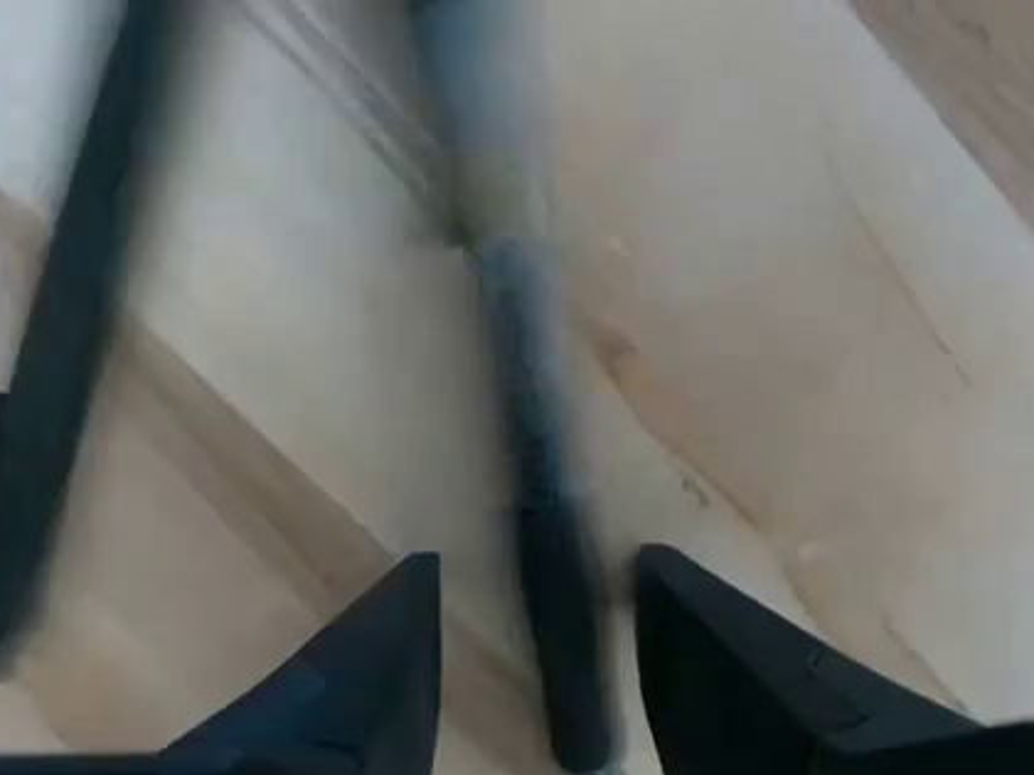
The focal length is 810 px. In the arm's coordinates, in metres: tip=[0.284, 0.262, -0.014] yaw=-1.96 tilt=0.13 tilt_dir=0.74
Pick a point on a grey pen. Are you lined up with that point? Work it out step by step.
Grey pen: at (530, 468)
Where the gripper would land: (529, 584)
Offset right in the image ~ -0.001 m
Offset up in the image ~ 0.018 m
Image right, in the arm's axes = (cos(yaw), sin(yaw)) = (cos(-1.96), sin(-1.96)) = (-0.379, -0.925)
Image up, in the arm's axes = (-sin(yaw), cos(yaw)) = (0.925, -0.379)
Move = offset right * image right + offset up * image up = -0.001 * (-0.379, -0.925) + 0.018 * (0.925, -0.379) = (0.017, -0.006) m
New position = tip + move = (0.284, 0.262) + (0.017, -0.006) = (0.301, 0.256) m
Length of the move = sqrt(0.017**2 + (-0.006)**2) = 0.018 m
Lined up (within 0.02 m)? 0.018 < 0.02, so yes
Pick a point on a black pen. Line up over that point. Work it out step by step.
Black pen: at (62, 370)
Where the gripper would land: (529, 584)
Offset right in the image ~ -0.058 m
Offset up in the image ~ 0.029 m
Image right, in the arm's axes = (cos(yaw), sin(yaw)) = (cos(-1.96), sin(-1.96)) = (-0.379, -0.925)
Image up, in the arm's axes = (-sin(yaw), cos(yaw)) = (0.925, -0.379)
Move = offset right * image right + offset up * image up = -0.058 * (-0.379, -0.925) + 0.029 * (0.925, -0.379) = (0.049, 0.043) m
New position = tip + move = (0.284, 0.262) + (0.049, 0.043) = (0.333, 0.305) m
Length of the move = sqrt(0.049**2 + 0.043**2) = 0.065 m
Lined up before moving (within 0.02 m)? 0.065 >= 0.02, so no
